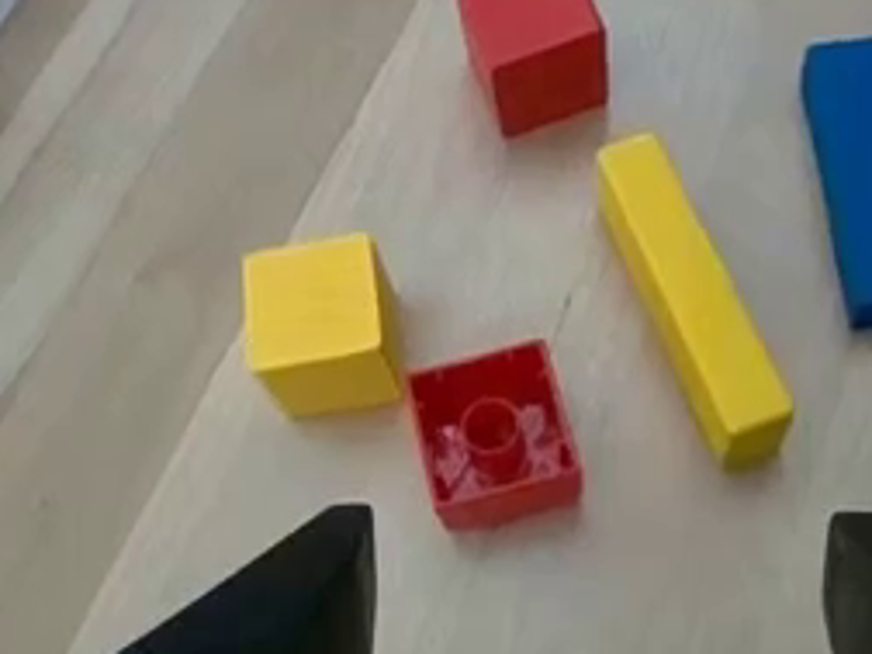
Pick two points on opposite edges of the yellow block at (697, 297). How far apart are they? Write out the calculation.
True size ≈ 1.9 cm
Endpoints: (654, 319), (732, 281)
Size in pixels = √((732 − 654)² + (319 − 281)²) = 87 px
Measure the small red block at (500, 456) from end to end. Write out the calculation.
True size ≈ 3.6 cm
Endpoints: (474, 357), (516, 517)
Size in pixels = √((516 − 474)² + (517 − 357)²) = 165 px
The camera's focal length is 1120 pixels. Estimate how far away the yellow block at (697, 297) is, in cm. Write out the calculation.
Distance = focal length × true size ÷ size in pixels = 1120 × 1.9 ÷ 87 = 24.5 cm
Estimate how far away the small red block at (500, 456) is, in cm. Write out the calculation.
Distance = focal length × true size ÷ size in pixels = 1120 × 3.6 ÷ 165 = 24.4 cm
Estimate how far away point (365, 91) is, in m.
0.304
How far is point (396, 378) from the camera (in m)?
0.256
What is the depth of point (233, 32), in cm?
31.7
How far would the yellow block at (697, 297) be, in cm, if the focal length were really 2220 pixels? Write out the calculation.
Distance = focal length × true size ÷ size in pixels = 2220 × 1.9 ÷ 87 = 48.5 cm
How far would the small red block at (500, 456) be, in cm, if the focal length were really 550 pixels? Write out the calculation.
Distance = focal length × true size ÷ size in pixels = 550 × 3.6 ÷ 165 = 12.0 cm
